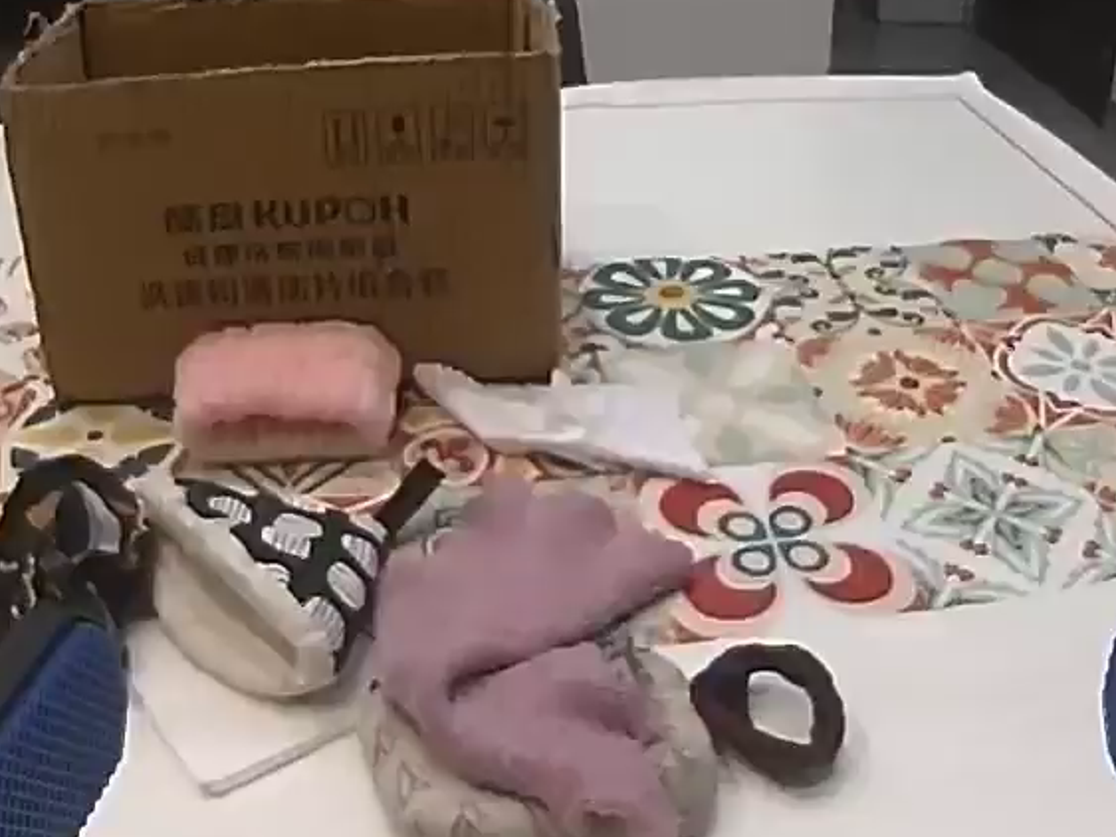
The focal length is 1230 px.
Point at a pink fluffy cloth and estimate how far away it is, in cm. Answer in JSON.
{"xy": [280, 395], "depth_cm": 47.2}
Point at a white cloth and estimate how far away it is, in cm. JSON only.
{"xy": [573, 425], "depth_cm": 49.1}
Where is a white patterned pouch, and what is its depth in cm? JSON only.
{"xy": [276, 580], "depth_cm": 35.7}
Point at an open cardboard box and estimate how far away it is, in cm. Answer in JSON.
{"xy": [286, 193], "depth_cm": 48.6}
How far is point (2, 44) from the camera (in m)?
3.476
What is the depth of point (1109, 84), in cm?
302.0
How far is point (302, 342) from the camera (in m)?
0.493
